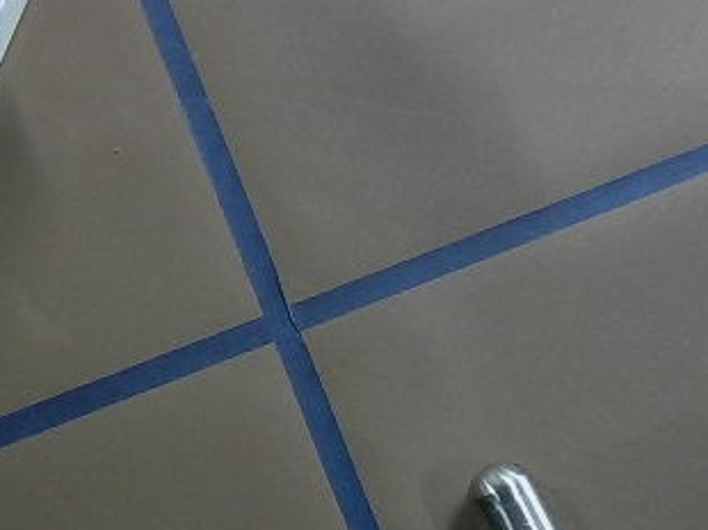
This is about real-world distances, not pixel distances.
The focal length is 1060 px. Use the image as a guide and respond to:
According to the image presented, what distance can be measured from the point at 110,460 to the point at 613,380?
0.17 metres

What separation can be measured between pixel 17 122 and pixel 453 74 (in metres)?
0.15

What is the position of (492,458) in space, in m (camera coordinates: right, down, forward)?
(0.047, 0.066, 0.359)

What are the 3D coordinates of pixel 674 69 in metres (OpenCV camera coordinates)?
(0.118, -0.071, 0.389)

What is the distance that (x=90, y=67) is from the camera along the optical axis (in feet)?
1.30

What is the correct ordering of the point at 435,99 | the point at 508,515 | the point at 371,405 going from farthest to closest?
the point at 435,99
the point at 371,405
the point at 508,515

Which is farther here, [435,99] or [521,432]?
[435,99]

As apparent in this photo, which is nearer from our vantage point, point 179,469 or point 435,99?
point 179,469

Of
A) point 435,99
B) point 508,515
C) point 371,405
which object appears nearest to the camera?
point 508,515

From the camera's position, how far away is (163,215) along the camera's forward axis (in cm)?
38.2

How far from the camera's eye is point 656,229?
375mm

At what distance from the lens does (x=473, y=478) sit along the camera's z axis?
35.7 cm

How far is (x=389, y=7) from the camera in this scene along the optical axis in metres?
0.40

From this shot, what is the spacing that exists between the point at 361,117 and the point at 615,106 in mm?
92

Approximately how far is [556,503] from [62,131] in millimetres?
217

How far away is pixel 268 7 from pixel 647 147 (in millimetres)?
146

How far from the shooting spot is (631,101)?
387mm

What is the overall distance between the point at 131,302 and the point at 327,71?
108 mm

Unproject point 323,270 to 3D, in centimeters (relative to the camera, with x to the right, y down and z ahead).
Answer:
(-1.1, 0.2, 37.6)

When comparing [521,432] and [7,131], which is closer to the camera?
[521,432]

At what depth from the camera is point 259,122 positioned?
0.39 metres

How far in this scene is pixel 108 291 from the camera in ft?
1.24

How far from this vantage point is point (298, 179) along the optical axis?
384 mm
